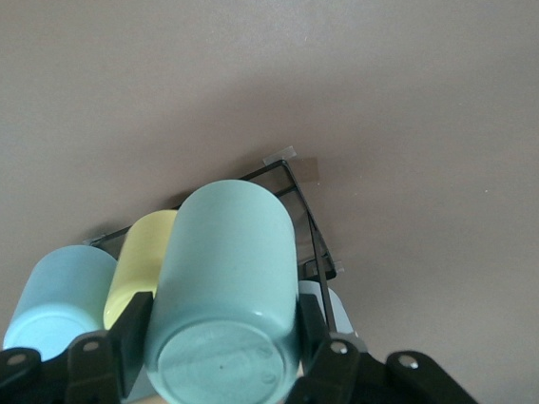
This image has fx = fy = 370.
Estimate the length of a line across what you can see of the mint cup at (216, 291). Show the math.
Actual size ≈ 5.5 cm
Endpoints: (157, 291), (298, 291)
Size in the image = 298 − 157 = 141 px
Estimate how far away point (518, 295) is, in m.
0.38
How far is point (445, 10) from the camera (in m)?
0.30
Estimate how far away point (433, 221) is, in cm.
35.5
